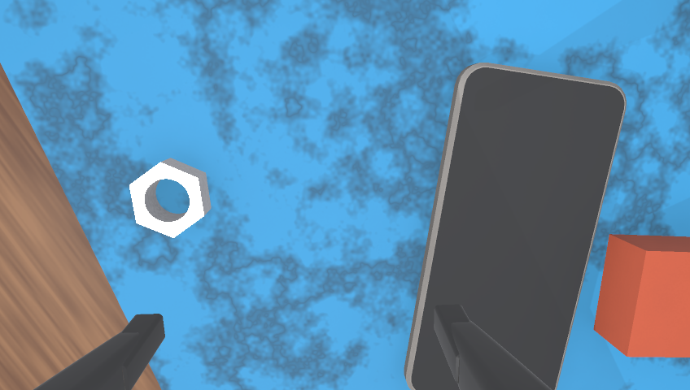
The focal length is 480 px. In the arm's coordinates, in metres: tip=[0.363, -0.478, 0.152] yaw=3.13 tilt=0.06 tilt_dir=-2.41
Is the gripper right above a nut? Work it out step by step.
Nut: pixel (151, 206)
Where the gripper would land: (304, 234)
Error right in the picture ~ -0.059 m
Error up in the picture ~ 0.016 m
Picture right, in the arm's axes = (cos(yaw), sin(yaw)) = (cos(3.13), sin(3.13)) = (-1.000, 0.012)
Picture up, in the arm's axes = (-sin(yaw), cos(yaw)) = (-0.012, -1.000)
Move = error right * picture right + error up * picture up = -0.059 * (-1.000, 0.012) + 0.016 * (-0.012, -1.000) = (0.059, -0.017) m
Goal = tip + move = (0.363, -0.478) + (0.059, -0.017) = (0.422, -0.495) m
Distance to move = sqrt(0.059**2 + (-0.017)**2) = 0.061 m
Lined up (within 0.02 m)? 0.061 >= 0.02, so no
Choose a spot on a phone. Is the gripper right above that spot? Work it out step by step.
Phone: pixel (515, 213)
Where the gripper would land: (304, 234)
Error right in the picture ~ 0.087 m
Error up in the picture ~ 0.007 m
Picture right, in the arm's axes = (cos(yaw), sin(yaw)) = (cos(3.13), sin(3.13)) = (-1.000, 0.012)
Picture up, in the arm's axes = (-sin(yaw), cos(yaw)) = (-0.012, -1.000)
Move = error right * picture right + error up * picture up = 0.087 * (-1.000, 0.012) + 0.007 * (-0.012, -1.000) = (-0.087, -0.006) m
Goal = tip + move = (0.363, -0.478) + (-0.087, -0.006) = (0.276, -0.484) m
Distance to move = sqrt((-0.087)**2 + (-0.006)**2) = 0.087 m
Lined up (within 0.02 m)? 0.087 >= 0.02, so no
